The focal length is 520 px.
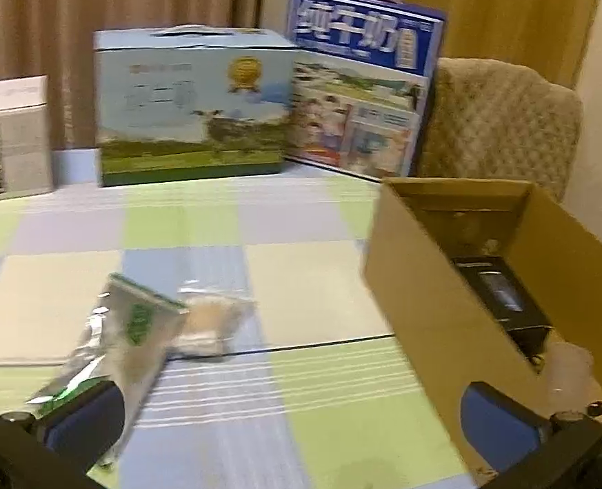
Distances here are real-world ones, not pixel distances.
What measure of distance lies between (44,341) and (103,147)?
309 mm

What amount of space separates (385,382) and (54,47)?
1.435 meters

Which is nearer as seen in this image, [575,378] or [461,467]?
[461,467]

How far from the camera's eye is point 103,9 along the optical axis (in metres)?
1.395

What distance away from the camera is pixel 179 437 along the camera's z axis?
0.390m

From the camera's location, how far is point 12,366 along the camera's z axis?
0.414 meters

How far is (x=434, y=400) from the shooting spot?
1.469 ft

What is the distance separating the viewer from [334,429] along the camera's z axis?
0.418 m

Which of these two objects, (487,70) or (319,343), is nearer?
(319,343)

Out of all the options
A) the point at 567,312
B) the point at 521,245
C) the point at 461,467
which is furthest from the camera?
the point at 521,245

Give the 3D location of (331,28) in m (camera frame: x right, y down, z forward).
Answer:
(0.045, -0.315, 0.707)

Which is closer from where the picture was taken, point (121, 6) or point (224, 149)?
point (224, 149)

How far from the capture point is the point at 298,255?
2.044 ft

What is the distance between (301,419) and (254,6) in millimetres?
1364

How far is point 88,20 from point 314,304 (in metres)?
1.301

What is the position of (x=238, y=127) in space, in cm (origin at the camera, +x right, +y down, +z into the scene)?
(-8.8, -16.6, 72.0)

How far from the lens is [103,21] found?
141.8 centimetres

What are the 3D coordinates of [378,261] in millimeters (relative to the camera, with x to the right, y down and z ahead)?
(84, 18, 557)

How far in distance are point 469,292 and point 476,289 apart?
0.160m

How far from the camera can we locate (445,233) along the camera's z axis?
595 millimetres

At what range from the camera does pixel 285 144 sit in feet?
2.691

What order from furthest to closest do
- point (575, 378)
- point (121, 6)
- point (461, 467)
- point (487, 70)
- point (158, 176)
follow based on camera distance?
point (121, 6) → point (487, 70) → point (158, 176) → point (575, 378) → point (461, 467)

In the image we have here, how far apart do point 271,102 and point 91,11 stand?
102.2 centimetres
